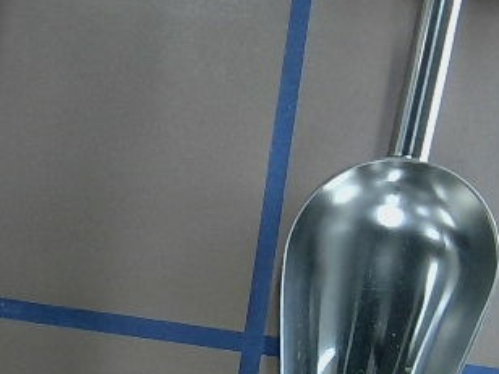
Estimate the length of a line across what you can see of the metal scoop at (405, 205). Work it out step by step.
Actual span ~ 8.3 cm
Edge pixels: (328, 180), (498, 237)
Span in pixels = sqrt((498 - 328)**2 + (237 - 180)**2) = 179 px
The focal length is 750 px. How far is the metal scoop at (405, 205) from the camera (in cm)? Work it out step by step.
Distance = focal length * actual span / span in pixels = 750 * 8.3 / 179 = 34.8 cm
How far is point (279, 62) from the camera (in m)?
0.384
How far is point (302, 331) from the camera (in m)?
0.361
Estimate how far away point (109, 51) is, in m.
0.380
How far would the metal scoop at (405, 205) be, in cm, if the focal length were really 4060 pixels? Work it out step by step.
Distance = focal length * actual span / span in pixels = 4060 * 8.3 / 179 = 188.3 cm
